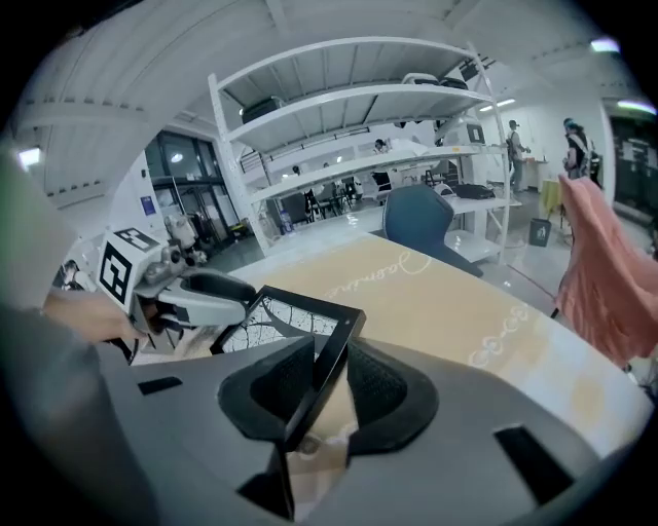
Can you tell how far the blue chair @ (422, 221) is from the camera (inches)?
31.8 in
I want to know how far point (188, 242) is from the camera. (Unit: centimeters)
300.1 cm
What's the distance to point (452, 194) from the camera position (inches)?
50.2 in
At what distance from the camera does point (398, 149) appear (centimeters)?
78.4 cm
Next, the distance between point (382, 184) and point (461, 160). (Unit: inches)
49.1 in
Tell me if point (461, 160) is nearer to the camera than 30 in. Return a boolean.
false
